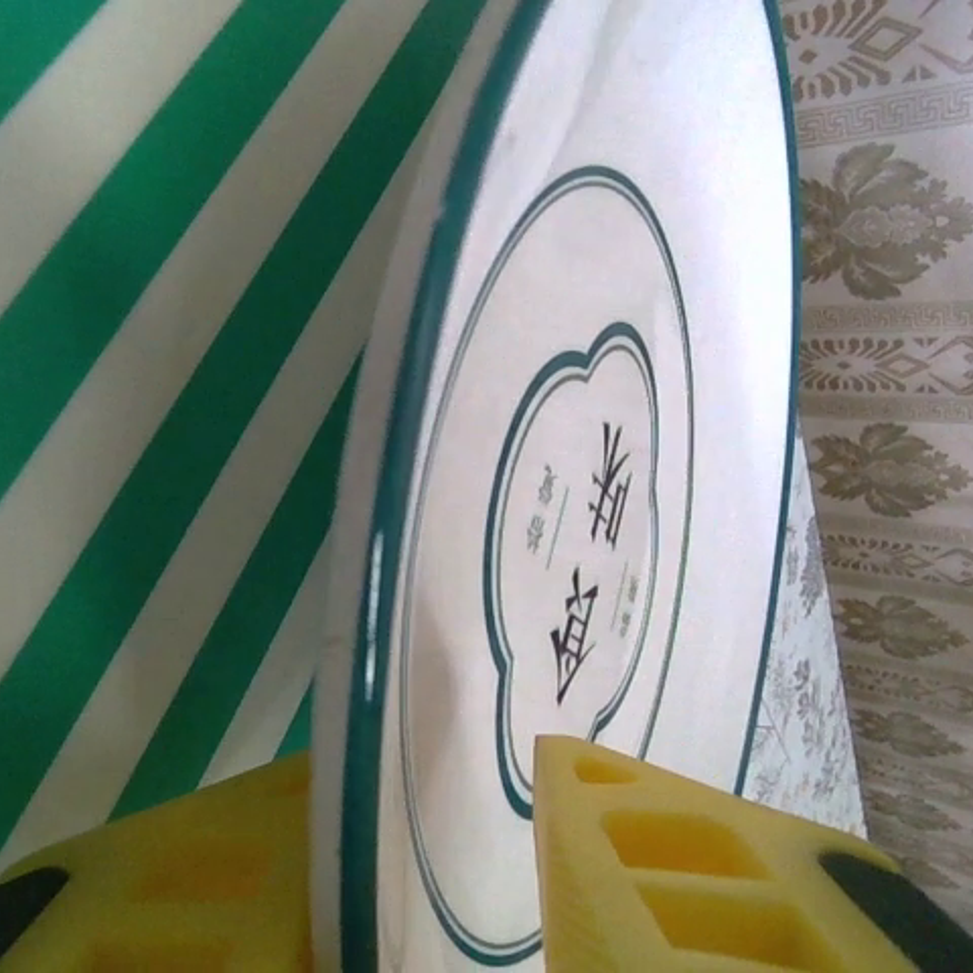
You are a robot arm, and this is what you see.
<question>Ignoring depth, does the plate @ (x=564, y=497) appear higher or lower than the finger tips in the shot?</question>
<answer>Higher.</answer>
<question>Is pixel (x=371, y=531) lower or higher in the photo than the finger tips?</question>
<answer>Higher.</answer>
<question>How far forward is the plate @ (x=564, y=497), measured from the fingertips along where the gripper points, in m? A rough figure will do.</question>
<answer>About 0.05 metres.</answer>
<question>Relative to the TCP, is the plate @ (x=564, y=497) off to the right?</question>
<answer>yes</answer>
